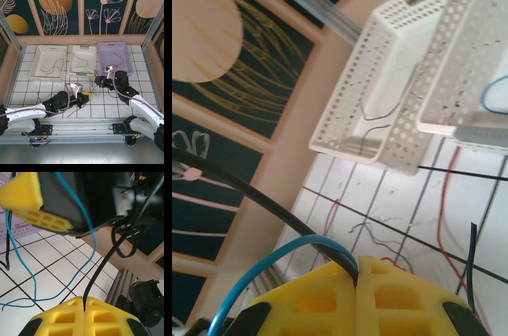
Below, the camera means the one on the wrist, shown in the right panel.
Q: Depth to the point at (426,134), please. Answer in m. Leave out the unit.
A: 0.405
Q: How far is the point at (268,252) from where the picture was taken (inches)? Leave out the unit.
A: 30.9
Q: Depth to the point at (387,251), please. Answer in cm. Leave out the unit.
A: 39.4
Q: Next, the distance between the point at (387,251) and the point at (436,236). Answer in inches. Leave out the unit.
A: 3.3
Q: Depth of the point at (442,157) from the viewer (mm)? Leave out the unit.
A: 380
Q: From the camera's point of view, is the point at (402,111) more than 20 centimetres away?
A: yes
